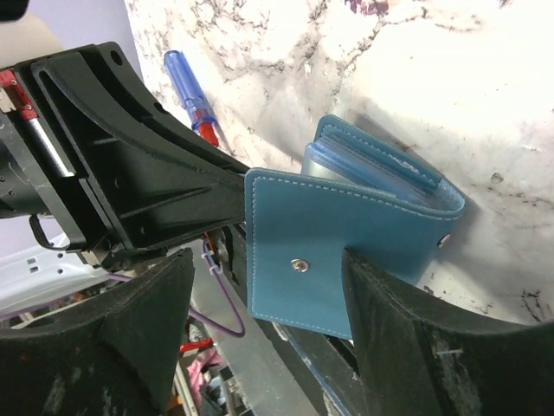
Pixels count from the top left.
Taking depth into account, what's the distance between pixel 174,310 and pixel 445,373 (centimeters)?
Around 9.1 centimeters

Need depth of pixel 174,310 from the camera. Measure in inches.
Around 4.7 inches

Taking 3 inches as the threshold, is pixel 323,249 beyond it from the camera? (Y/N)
Y

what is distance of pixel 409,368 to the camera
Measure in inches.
Around 2.7 inches

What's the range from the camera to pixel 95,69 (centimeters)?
Around 16.6 centimeters

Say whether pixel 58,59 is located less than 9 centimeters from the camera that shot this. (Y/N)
N

